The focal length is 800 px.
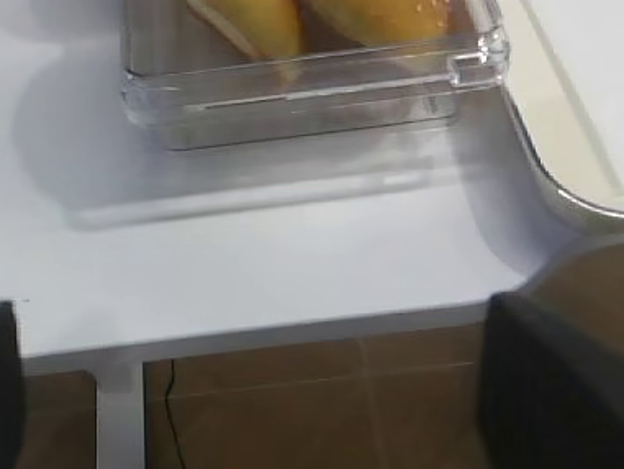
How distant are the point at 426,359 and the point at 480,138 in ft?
2.874

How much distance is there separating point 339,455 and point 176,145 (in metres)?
0.848

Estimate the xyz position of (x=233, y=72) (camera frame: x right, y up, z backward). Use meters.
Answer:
(-0.027, 0.055, -0.272)

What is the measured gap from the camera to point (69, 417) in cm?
111.9

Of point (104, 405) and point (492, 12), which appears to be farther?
point (104, 405)

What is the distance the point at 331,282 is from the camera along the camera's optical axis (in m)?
0.291

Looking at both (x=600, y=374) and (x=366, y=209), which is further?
(x=366, y=209)

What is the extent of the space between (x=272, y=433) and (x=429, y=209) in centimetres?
85.3

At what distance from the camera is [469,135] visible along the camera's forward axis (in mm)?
325

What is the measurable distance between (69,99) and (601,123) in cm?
21.6

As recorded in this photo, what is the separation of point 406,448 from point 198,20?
910 mm

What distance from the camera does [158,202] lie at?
0.308 metres

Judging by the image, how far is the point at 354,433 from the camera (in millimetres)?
1109

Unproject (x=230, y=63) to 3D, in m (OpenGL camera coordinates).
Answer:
(-0.029, 0.061, -0.280)

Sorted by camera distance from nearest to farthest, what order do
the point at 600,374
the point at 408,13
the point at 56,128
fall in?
1. the point at 600,374
2. the point at 408,13
3. the point at 56,128

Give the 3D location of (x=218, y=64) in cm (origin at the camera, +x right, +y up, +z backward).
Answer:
(-3.3, 6.0, -27.9)

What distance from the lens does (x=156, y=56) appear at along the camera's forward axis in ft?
0.906

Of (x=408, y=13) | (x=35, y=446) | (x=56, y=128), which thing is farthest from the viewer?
(x=35, y=446)

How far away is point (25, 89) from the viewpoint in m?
0.337

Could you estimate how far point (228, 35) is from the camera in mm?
269

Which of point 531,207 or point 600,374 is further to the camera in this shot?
point 531,207

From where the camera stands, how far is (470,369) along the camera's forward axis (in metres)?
1.162

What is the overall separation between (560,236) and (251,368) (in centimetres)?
89.2
